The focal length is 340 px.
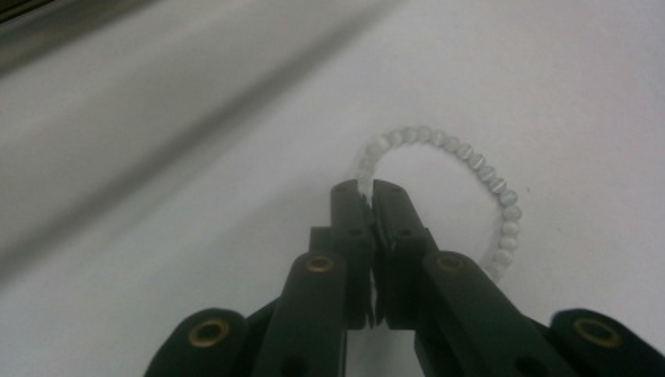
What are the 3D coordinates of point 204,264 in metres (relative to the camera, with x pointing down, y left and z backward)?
(0.025, 0.042, -0.111)

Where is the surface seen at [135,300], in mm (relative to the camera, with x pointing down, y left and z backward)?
(35, 61, -105)

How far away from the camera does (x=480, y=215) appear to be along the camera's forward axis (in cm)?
12.7

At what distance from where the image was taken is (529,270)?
121mm

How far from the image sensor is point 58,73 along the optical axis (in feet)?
0.423

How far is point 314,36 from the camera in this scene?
0.147 m

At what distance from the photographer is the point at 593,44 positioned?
0.534 feet

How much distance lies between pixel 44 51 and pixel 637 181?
0.243 m

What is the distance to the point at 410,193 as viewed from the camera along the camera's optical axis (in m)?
0.127

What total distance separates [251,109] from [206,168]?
29 millimetres

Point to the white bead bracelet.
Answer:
(479, 168)

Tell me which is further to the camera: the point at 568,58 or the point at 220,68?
the point at 568,58

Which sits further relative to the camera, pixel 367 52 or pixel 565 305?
pixel 367 52

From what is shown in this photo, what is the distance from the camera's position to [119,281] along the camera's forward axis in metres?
0.107

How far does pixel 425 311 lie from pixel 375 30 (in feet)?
0.416

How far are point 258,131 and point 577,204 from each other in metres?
0.128

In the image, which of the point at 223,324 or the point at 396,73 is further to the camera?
the point at 396,73

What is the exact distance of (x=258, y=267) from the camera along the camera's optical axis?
11.2cm
